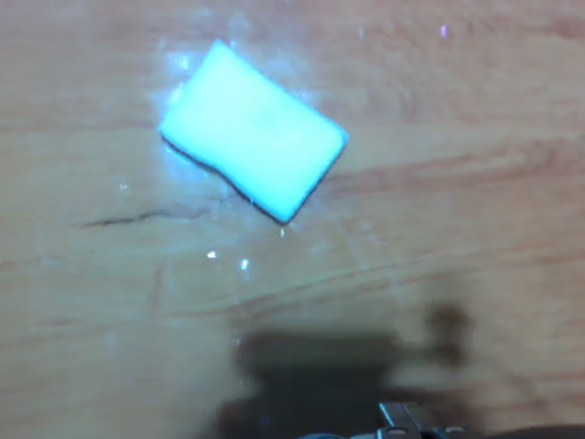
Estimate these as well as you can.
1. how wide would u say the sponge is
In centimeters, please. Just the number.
6.0
